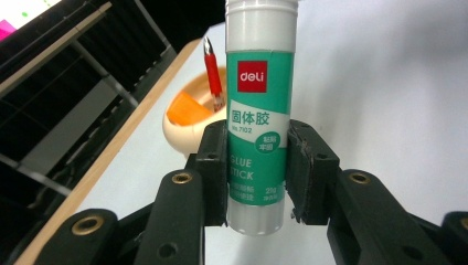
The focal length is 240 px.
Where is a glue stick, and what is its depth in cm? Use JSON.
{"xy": [261, 19], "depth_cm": 7.7}
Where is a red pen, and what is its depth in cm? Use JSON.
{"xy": [210, 57], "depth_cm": 22.7}
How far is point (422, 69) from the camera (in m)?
0.25
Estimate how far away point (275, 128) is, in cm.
8.3
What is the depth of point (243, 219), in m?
0.09
